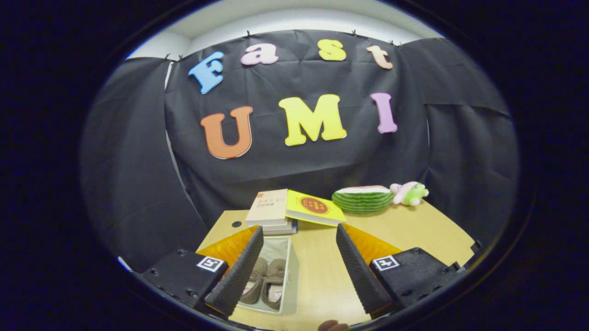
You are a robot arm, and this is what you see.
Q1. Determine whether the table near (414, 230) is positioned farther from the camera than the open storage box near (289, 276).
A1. yes

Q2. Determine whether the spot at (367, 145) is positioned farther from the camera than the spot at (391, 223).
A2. yes

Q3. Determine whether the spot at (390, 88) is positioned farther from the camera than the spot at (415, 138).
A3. no

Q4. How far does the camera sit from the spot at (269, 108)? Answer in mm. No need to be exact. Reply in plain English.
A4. About 758 mm from the camera.

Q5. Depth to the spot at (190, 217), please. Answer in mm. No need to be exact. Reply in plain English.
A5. Depth: 755 mm.

